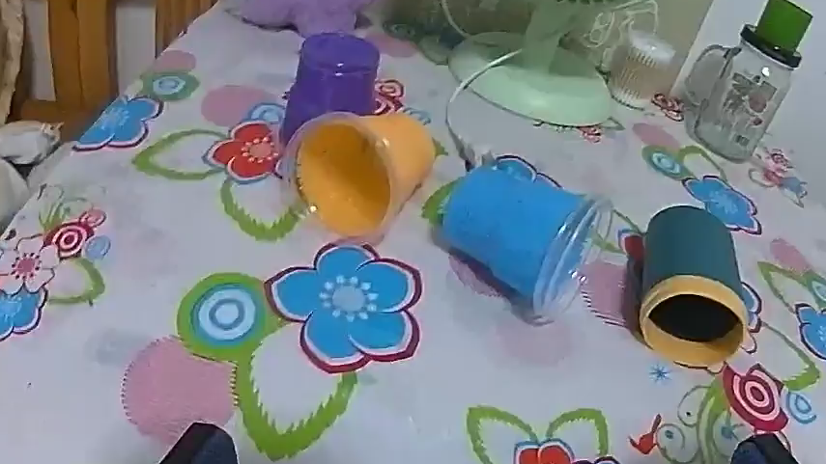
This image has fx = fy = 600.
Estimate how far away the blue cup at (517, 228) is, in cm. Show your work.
Physical size ≈ 6.3 cm
Edges: (498, 283), (536, 178)
Apparent size = √((536 − 498)² + (283 − 178)²) = 112 px
Depth = focal length × physical size / apparent size = 600 × 6.3 / 112 = 33.8 cm
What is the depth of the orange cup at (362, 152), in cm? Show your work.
Physical size ≈ 7.9 cm
Edges: (314, 215), (393, 113)
Apparent size = √((393 − 314)² + (215 − 113)²) = 129 px
Depth = focal length × physical size / apparent size = 600 × 7.9 / 129 = 36.7 cm
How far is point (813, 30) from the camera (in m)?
0.653
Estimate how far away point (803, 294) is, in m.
0.455
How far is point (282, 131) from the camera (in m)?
0.395
